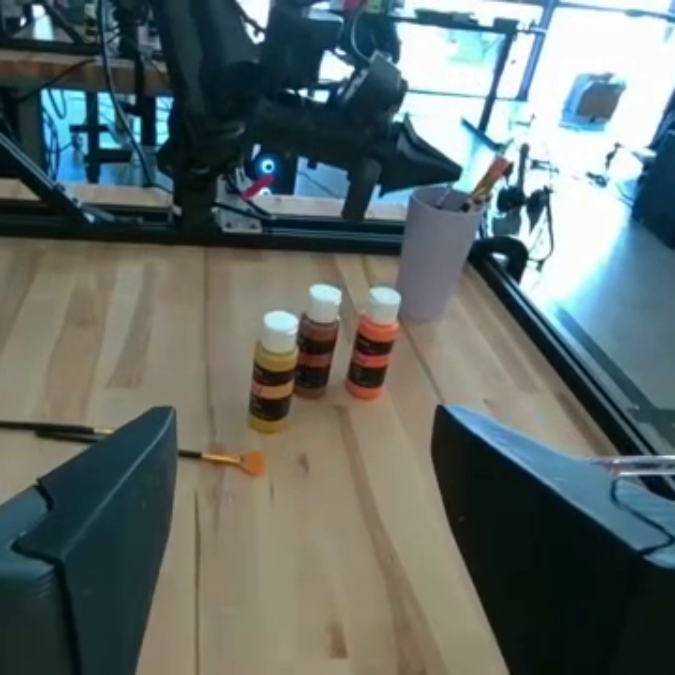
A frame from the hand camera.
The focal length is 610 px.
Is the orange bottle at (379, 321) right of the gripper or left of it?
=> right
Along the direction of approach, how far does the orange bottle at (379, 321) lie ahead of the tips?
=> 14.9in
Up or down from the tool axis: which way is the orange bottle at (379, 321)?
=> down
